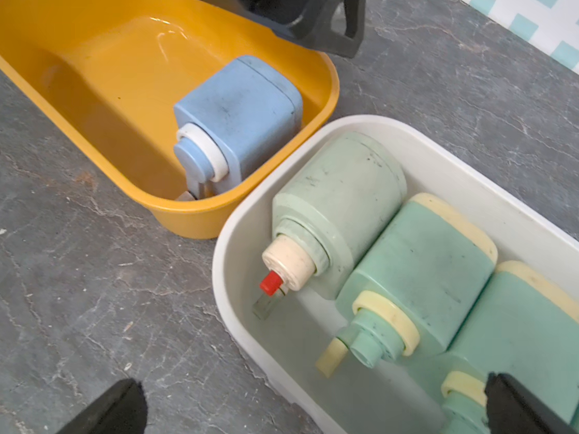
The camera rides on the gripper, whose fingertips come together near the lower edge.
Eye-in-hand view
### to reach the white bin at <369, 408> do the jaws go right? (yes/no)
Yes

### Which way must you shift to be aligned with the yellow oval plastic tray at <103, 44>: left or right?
left

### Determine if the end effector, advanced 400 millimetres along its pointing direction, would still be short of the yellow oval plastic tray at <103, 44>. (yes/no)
No

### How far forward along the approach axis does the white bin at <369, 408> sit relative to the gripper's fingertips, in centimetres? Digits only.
7.3

